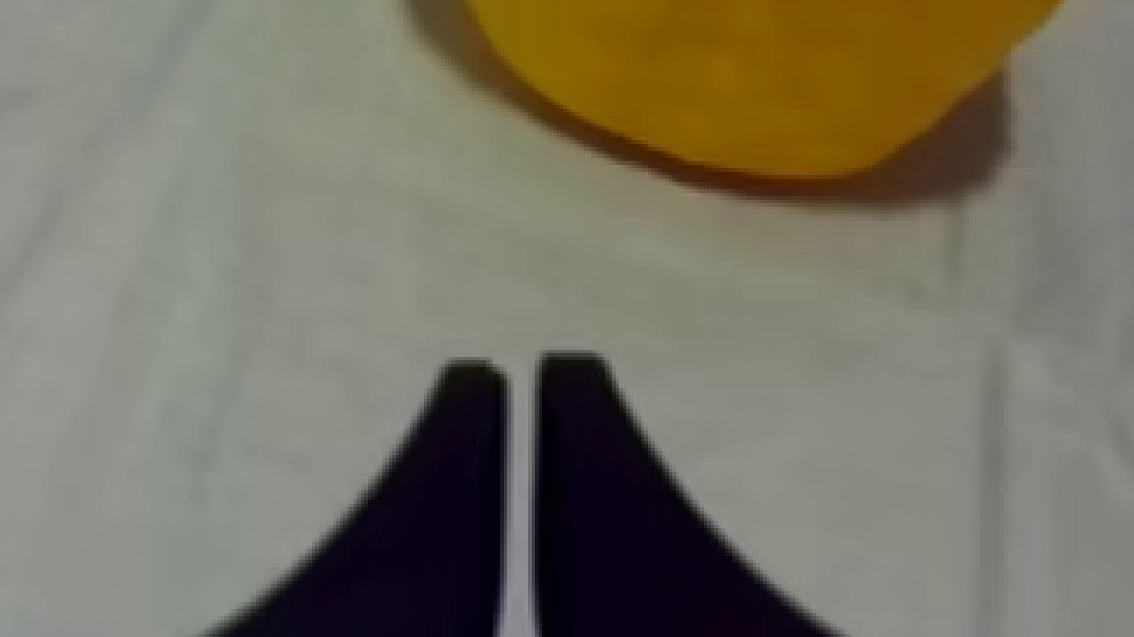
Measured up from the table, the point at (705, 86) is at four centimetres.
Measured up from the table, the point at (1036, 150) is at zero centimetres.
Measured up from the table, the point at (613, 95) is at two centimetres.
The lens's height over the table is twenty-six centimetres.
